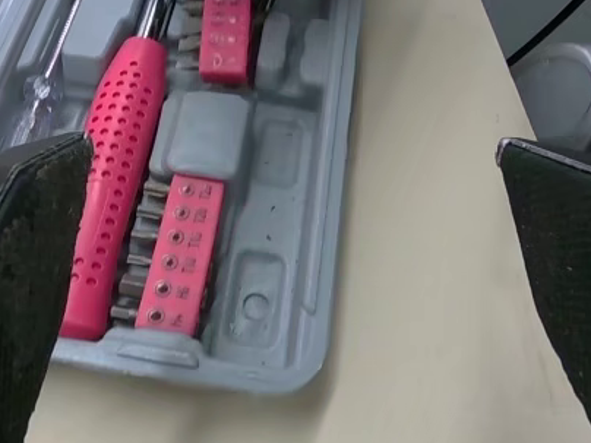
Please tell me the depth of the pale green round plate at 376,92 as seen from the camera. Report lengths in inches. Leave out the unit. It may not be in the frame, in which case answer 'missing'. missing
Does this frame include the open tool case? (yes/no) yes
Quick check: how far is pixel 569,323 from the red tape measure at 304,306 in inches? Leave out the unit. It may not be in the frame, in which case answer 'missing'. missing
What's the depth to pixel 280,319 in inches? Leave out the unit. 6.7
